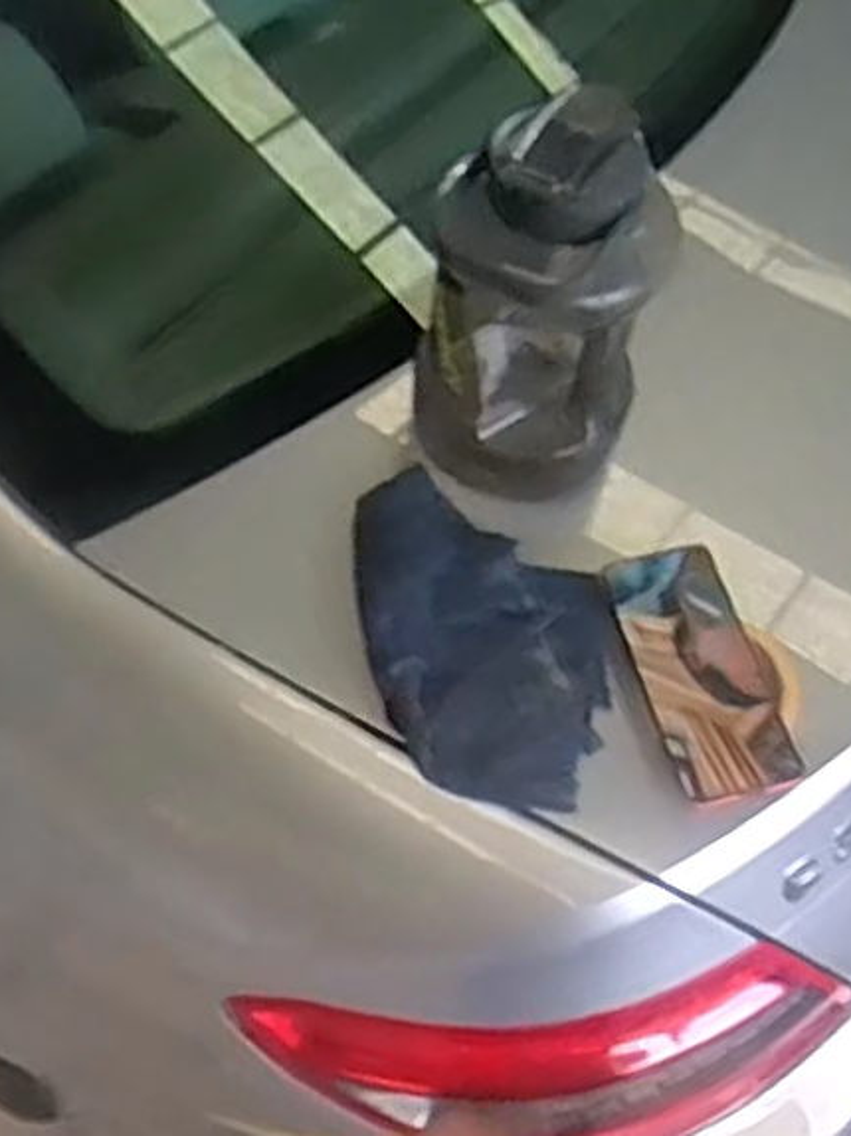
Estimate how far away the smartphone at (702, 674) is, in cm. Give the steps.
Opposite edges: (665, 549), (756, 795)
Real size across the line of sight ≈ 15.5 cm
Size in pixels = √((756 - 665)² + (795 - 549)²) = 262 px
Focal length ≈ 1210 px
Depth = focal length × real size / size in pixels = 1210 × 15.5 / 262 = 71.6 cm
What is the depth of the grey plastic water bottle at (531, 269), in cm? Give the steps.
Opposite edges: (598, 85), (478, 492)
Real size across the line of sight ≈ 25.4 cm
Size in pixels = √((598 - 478)² + (492 - 85)²) = 424 px
Depth = focal length × real size / size in pixels = 1210 × 25.4 / 424 = 72.5 cm
